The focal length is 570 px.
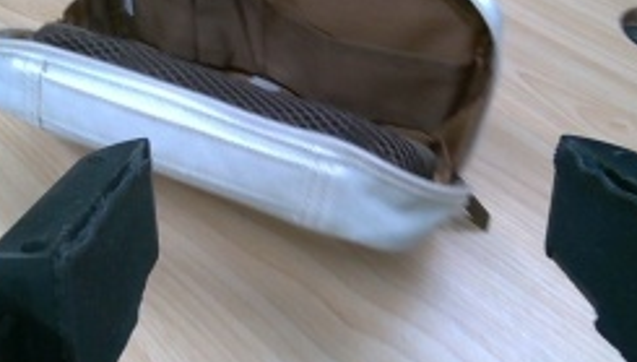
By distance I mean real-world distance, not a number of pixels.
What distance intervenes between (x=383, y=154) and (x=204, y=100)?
0.223 feet

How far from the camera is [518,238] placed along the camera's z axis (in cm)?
27.8

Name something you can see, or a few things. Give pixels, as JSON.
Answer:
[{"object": "pouch", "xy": [274, 92]}]

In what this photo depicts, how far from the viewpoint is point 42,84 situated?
0.217 meters

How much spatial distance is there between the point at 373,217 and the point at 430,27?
0.317 feet

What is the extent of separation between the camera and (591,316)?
258 mm

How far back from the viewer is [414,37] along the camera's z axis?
0.250m

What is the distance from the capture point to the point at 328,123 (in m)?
0.208

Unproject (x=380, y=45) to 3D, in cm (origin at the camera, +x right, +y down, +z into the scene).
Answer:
(2.9, -6.2, 25.6)

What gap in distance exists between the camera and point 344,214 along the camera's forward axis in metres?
0.201

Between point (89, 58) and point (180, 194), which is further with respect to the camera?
point (180, 194)

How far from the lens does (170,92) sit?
0.208 meters

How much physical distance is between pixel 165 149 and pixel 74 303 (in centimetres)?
15.1

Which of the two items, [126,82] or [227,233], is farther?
[227,233]

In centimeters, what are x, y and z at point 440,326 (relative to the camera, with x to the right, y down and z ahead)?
(5.3, 6.2, 25.3)

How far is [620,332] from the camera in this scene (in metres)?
0.081

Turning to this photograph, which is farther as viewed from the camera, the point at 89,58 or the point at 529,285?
the point at 529,285

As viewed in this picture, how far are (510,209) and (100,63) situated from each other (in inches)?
8.00
